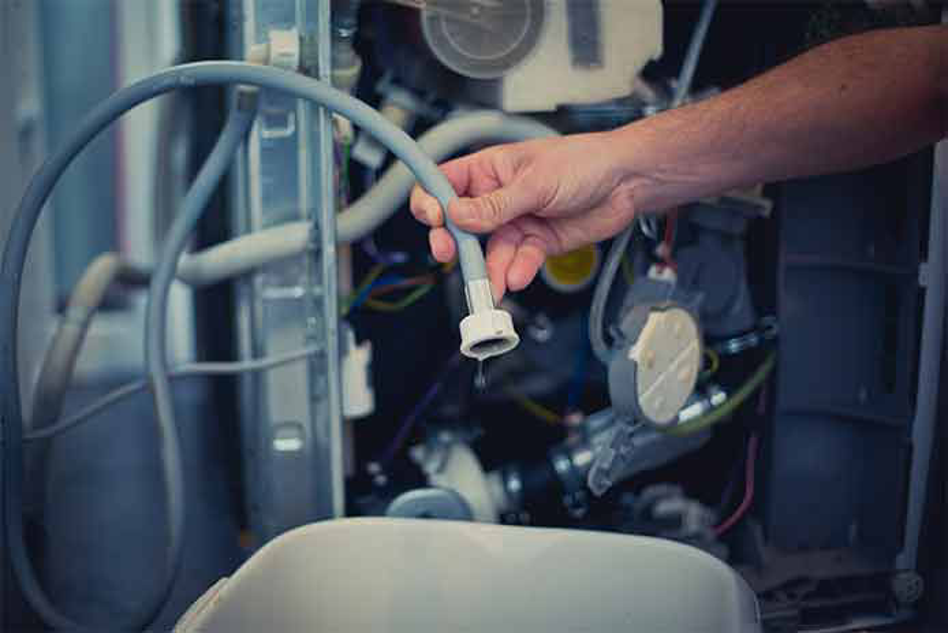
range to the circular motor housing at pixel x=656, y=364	1.3 meters
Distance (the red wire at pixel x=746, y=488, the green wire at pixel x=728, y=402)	0.1 meters
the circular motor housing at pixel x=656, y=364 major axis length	0.1 meters
